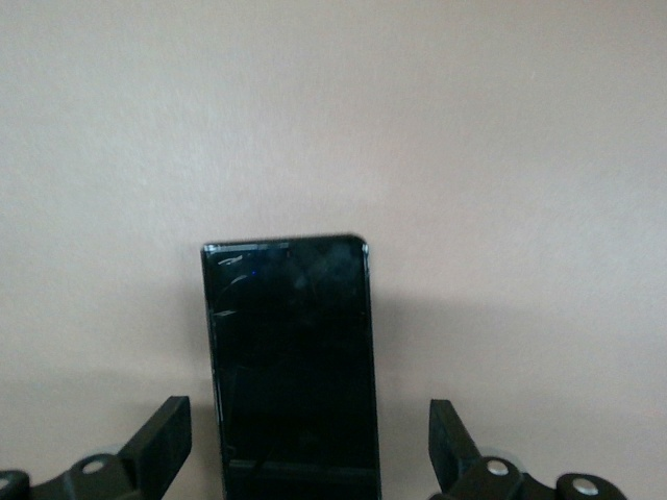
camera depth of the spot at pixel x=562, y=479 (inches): 3.9
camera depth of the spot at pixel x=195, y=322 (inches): 7.2
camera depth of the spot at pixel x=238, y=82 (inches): 7.1
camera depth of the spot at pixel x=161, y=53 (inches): 6.9
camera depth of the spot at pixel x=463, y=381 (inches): 7.9
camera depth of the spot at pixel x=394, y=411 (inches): 7.8
